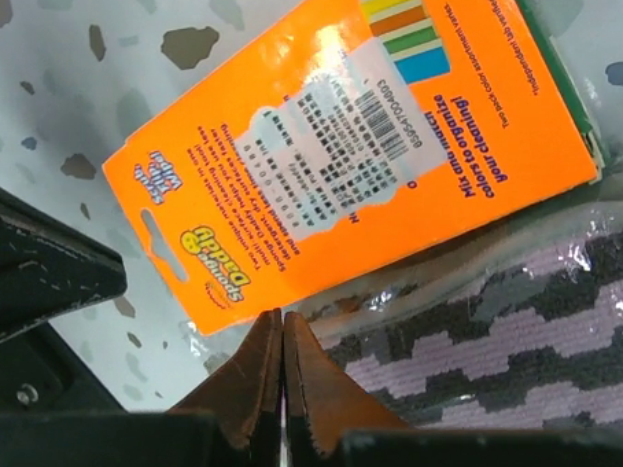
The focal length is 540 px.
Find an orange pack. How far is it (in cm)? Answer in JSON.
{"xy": [397, 114], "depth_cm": 12.9}
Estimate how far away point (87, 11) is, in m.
0.217
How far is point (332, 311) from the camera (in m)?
0.161
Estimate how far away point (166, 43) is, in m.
0.206
